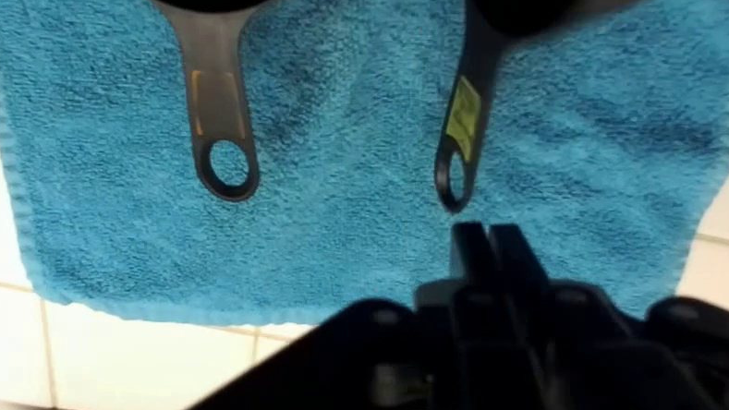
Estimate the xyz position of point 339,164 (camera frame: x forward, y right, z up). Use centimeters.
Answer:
(27.6, -1.0, 1.7)

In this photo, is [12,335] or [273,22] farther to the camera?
[12,335]

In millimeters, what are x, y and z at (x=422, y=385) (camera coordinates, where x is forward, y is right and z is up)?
(124, 11, -33)

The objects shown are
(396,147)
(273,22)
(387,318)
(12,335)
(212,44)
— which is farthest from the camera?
(12,335)

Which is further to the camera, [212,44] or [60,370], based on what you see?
[60,370]

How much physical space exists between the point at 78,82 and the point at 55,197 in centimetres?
6.1

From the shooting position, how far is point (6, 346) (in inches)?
14.70

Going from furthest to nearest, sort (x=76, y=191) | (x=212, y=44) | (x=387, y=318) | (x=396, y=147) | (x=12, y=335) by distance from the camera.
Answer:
(x=12, y=335) → (x=76, y=191) → (x=396, y=147) → (x=212, y=44) → (x=387, y=318)

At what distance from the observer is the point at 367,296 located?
0.32 meters

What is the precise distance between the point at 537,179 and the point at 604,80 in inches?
1.89

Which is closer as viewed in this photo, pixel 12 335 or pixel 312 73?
pixel 312 73

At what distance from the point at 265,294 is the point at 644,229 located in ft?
0.56

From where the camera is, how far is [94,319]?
1.157ft

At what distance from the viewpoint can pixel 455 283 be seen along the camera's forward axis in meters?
0.14

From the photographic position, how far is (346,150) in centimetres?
27.2

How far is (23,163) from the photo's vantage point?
29.3 cm

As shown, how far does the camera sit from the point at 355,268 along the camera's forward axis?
0.31m

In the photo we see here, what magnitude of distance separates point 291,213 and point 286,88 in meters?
0.06

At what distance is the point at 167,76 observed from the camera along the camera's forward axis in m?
0.26

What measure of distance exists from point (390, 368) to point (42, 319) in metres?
0.30

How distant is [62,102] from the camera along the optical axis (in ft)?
0.90

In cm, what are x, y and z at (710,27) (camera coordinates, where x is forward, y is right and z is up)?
(23.3, 12.0, 6.2)

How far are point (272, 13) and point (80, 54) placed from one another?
0.08 m
